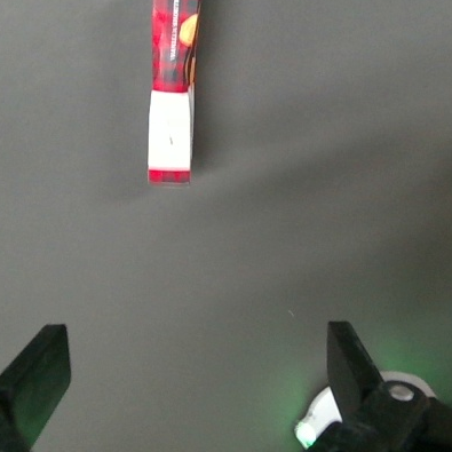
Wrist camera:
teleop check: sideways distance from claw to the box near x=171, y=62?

Around 0.037 m to the left.

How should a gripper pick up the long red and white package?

gently across its narrow sides, without crushing it

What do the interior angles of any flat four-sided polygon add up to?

They add up to 360 degrees.

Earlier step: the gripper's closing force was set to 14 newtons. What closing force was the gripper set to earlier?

14 newtons

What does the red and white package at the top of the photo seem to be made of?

thin printed cardboard

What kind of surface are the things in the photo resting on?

a plain grey surface

